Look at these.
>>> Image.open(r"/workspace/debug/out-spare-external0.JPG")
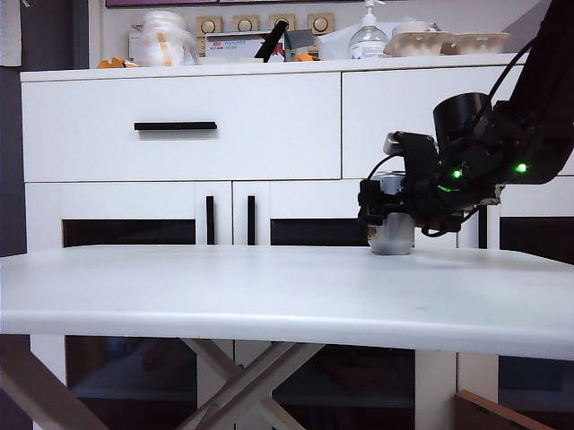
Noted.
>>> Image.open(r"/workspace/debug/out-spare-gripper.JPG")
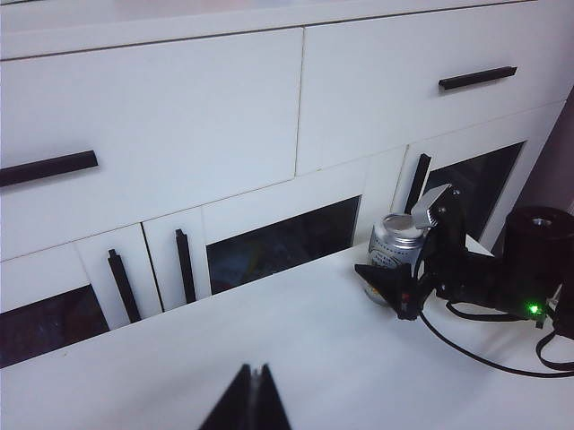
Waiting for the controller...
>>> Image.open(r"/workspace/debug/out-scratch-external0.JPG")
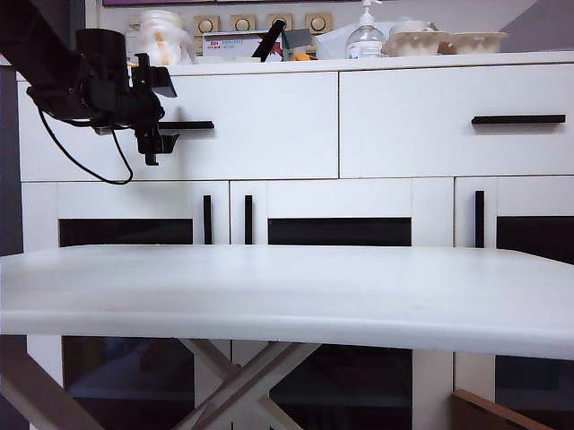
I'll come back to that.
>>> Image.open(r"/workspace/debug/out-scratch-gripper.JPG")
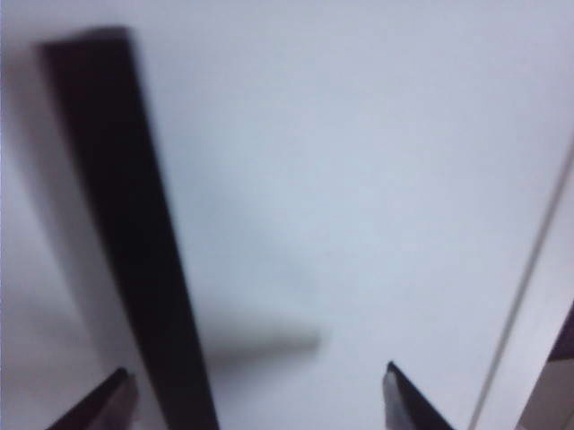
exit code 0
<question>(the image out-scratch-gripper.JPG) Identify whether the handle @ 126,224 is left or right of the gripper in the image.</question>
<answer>Left.</answer>
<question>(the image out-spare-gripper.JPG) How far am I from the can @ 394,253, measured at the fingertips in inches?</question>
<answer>15.5 in.</answer>
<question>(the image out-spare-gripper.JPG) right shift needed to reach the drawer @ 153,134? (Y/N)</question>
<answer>N.</answer>
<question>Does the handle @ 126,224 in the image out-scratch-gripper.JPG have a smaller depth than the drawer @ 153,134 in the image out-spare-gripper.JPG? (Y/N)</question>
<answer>Y.</answer>
